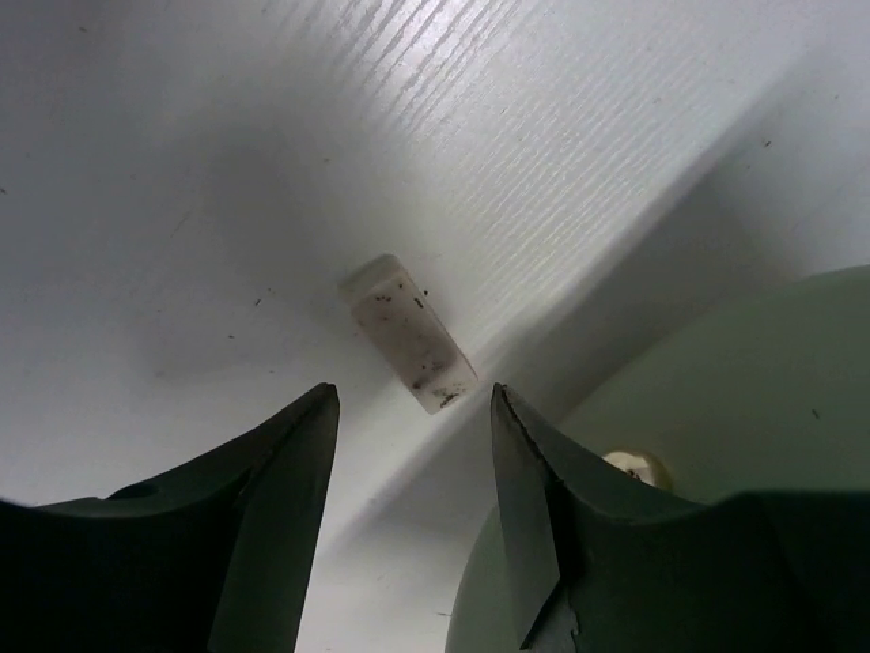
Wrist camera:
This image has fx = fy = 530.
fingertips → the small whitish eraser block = 2.5 cm.
